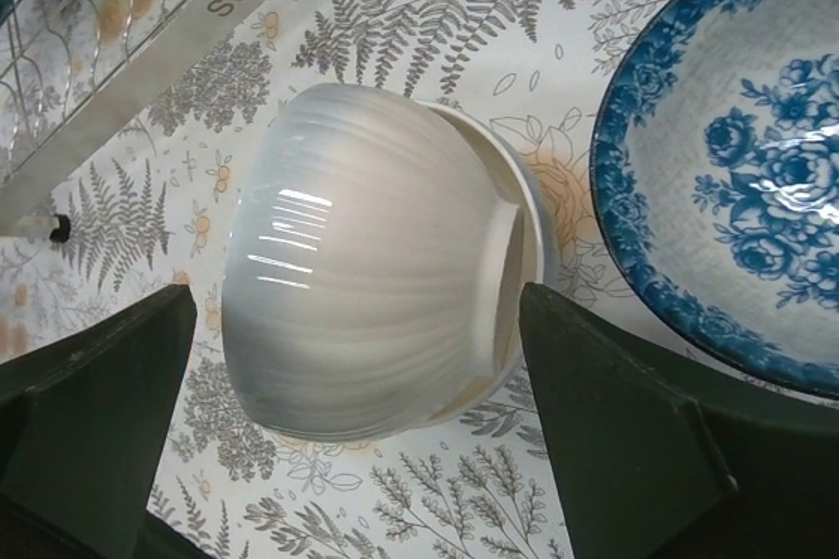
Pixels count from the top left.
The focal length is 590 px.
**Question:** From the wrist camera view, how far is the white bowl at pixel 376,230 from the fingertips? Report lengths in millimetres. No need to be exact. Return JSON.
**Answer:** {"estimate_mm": 18}

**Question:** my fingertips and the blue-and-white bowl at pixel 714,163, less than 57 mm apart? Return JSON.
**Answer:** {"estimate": false}

